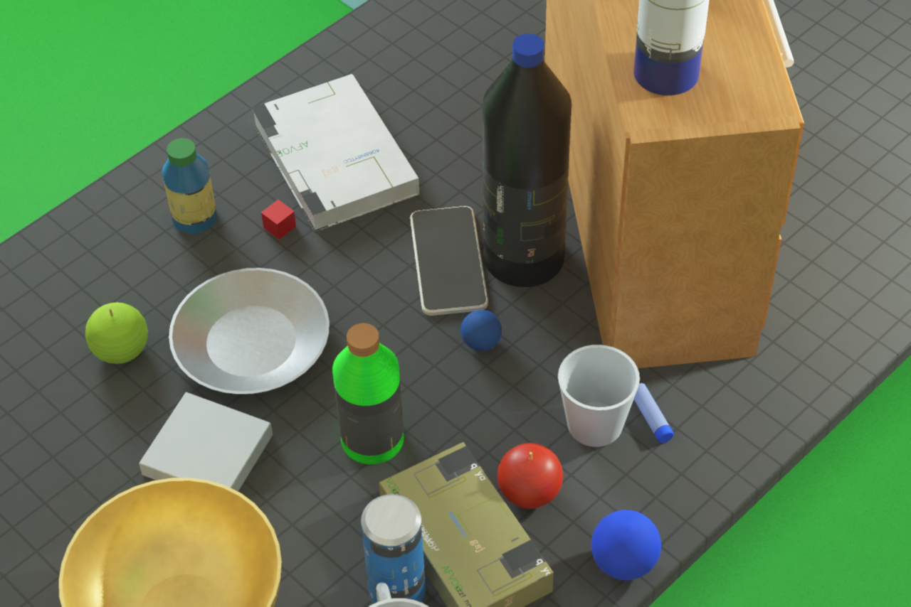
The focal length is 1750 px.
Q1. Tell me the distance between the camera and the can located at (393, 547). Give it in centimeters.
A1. 153

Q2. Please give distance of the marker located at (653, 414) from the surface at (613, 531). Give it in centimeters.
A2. 18

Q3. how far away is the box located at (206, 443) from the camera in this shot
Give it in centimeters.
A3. 173

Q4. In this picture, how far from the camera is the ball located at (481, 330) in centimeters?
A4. 179

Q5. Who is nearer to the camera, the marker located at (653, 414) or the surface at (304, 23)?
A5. marker located at (653, 414)

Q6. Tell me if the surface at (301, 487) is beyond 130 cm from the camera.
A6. yes

